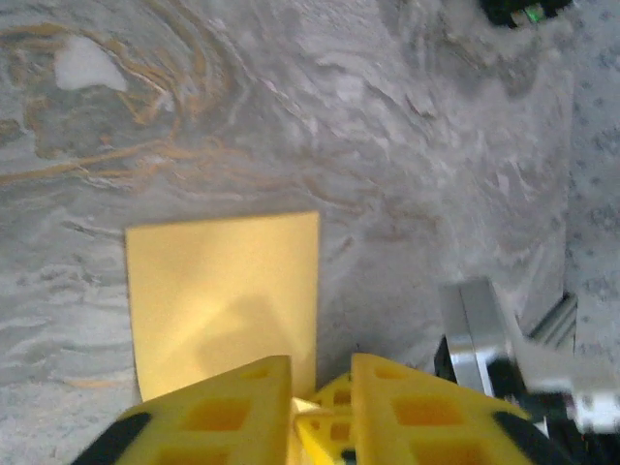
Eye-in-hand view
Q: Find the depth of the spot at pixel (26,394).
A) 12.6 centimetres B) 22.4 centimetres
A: A)
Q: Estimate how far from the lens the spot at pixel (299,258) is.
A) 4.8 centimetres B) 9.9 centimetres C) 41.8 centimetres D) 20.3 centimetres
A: D)
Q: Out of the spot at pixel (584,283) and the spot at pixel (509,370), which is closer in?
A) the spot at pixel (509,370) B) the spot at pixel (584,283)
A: A)
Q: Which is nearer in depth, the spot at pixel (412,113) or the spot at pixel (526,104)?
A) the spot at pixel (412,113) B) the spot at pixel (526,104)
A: A)
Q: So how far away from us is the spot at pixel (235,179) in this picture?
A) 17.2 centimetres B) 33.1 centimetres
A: A)
